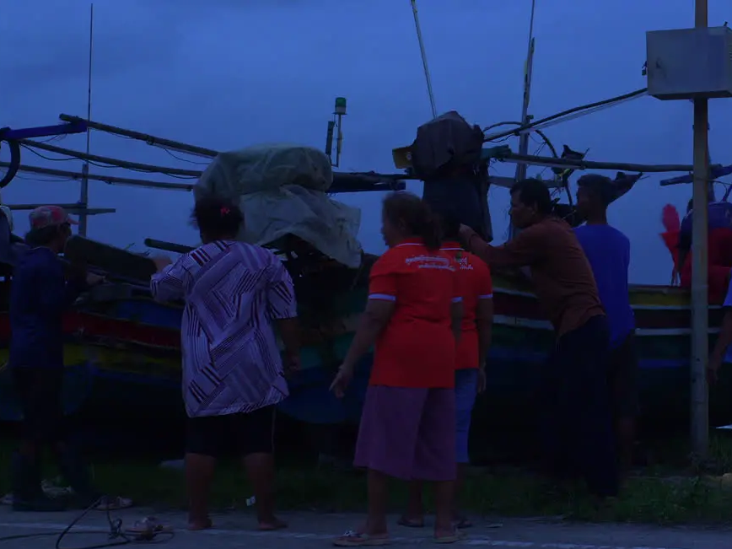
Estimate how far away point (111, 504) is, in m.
7.207
